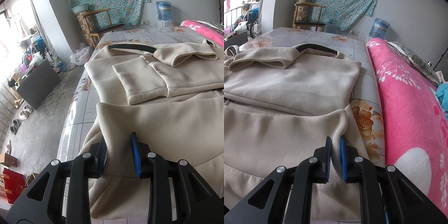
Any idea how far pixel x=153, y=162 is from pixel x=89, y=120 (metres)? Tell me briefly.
Straight line: 0.105m.
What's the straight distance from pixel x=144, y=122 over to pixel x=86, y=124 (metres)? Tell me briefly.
~0.081m
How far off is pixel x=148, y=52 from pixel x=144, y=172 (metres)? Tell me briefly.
About 0.222m apart.
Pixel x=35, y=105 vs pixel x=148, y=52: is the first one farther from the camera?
Yes.
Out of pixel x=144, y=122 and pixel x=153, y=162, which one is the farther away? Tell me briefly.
Pixel x=144, y=122 sits farther back.
